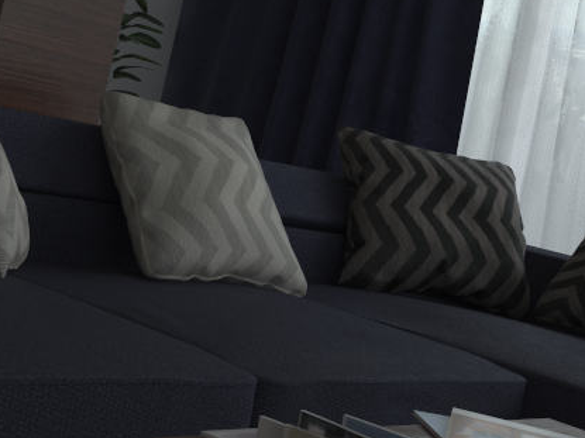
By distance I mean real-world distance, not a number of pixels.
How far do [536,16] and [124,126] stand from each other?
7.12ft

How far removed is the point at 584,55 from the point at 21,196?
97.3 inches

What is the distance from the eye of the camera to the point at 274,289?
2923 millimetres

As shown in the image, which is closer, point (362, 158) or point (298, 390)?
point (298, 390)

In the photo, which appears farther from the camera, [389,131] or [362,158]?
[389,131]

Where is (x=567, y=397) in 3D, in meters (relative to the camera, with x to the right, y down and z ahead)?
(0.56, 0.36, 2.60)

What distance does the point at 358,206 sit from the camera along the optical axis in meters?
3.47

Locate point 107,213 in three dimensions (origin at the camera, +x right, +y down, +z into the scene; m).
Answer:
(-0.42, -0.02, 2.85)

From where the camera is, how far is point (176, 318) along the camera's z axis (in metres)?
2.32

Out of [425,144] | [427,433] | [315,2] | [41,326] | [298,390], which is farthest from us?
[315,2]

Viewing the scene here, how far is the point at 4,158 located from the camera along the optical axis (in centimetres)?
231

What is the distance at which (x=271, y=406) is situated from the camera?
2041 mm

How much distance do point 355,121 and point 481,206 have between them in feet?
4.57

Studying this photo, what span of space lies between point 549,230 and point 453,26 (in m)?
0.87

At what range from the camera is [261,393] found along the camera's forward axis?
80.2 inches

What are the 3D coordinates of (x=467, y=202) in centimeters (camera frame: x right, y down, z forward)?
(49, -5, 352)

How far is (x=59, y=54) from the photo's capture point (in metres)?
3.88

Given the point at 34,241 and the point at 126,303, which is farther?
the point at 34,241

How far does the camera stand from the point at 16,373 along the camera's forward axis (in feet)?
5.41

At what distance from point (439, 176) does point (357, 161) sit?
24 centimetres

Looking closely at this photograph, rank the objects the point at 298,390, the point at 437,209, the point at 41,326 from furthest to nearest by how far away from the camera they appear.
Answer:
the point at 437,209, the point at 298,390, the point at 41,326

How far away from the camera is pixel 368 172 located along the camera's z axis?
3.50 meters

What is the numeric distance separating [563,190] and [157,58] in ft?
6.78
